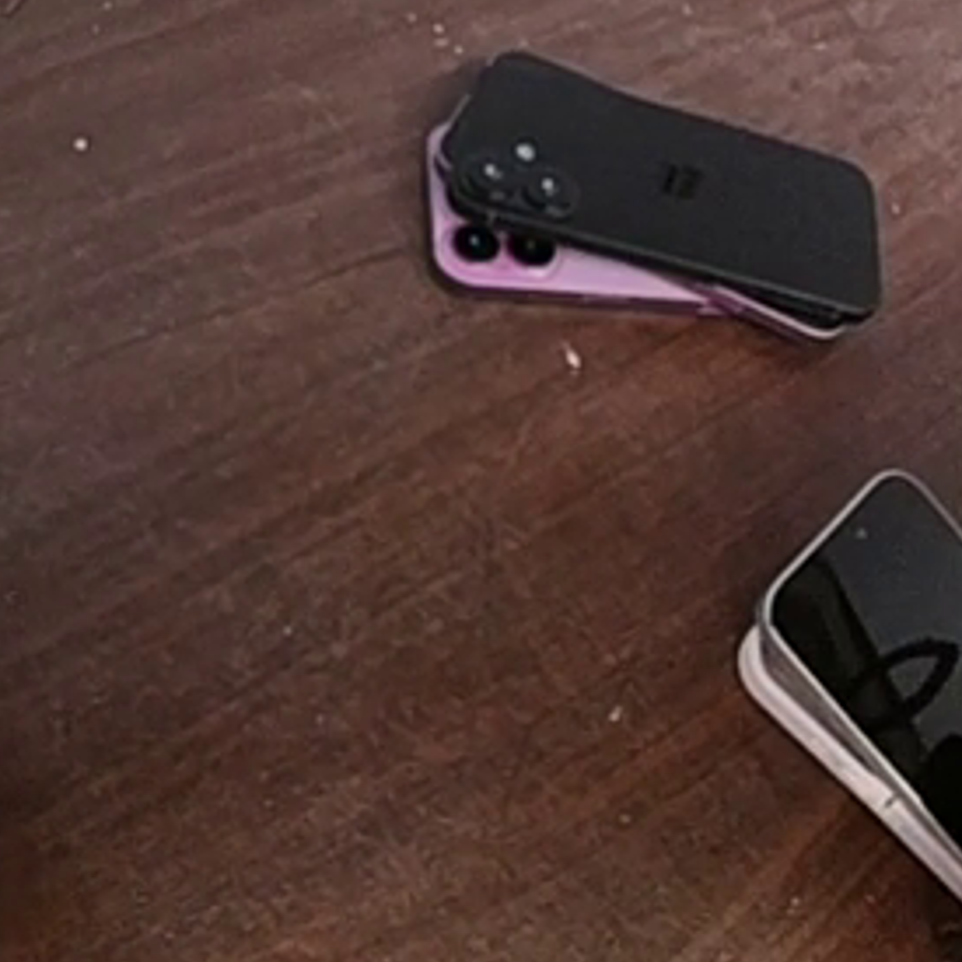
Question: Length of the phone case seen at x=561, y=159 (longest side) in centimeters? Answer in JSON.
Answer: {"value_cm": 14.9}

Question: Looking at this photo, is the white-rimmed phone seen at x=886, y=659 or the phone case seen at x=561, y=159 farther from where the picture was taken? Answer in JSON.
Answer: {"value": "phone case"}

